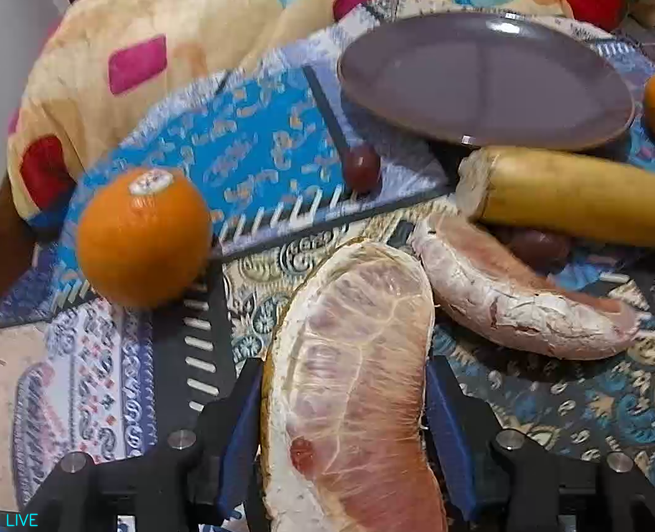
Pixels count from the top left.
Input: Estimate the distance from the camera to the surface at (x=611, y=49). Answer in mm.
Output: Approximately 232 mm.
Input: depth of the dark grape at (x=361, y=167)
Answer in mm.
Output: Depth: 175 mm.
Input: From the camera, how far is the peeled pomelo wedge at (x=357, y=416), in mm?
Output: 97 mm from the camera.
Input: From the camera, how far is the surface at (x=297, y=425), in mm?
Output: 93 mm from the camera.
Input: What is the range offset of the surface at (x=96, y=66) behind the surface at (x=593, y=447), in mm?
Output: It's 323 mm farther away.
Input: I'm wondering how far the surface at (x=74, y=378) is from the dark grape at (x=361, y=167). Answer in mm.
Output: I'd say 178 mm.
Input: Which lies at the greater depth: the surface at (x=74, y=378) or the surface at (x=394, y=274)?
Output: The surface at (x=74, y=378), by depth.
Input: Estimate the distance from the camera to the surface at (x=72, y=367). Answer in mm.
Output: It's about 160 mm away.
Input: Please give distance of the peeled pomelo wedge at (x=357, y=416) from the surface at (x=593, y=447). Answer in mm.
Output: approx 89 mm
